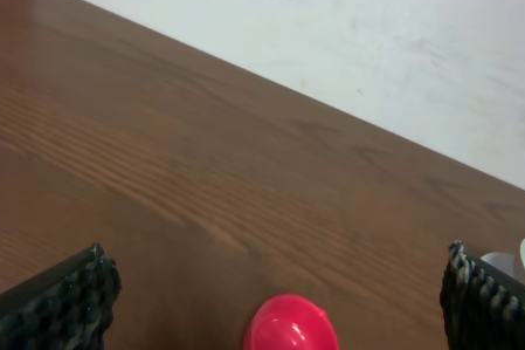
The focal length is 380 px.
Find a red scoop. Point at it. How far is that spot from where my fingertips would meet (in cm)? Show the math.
Where the fingertips would meet: at (279, 273), depth ≈ 9.5 cm
Red scoop: at (289, 327), depth ≈ 27.5 cm
Ahead = object depth - fingertip depth = 27.5 - 9.5 = 18.0 cm
Right of the fingertips ≈ 0.6 cm
Down from the fingertips ≈ 10.3 cm
Distance = √(ahead² + right² + down²) = √(18.0² + 0.6² + 10.3²) = 20.7 cm
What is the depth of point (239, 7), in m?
0.598
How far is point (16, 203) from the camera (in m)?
0.294
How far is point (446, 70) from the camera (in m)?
0.572
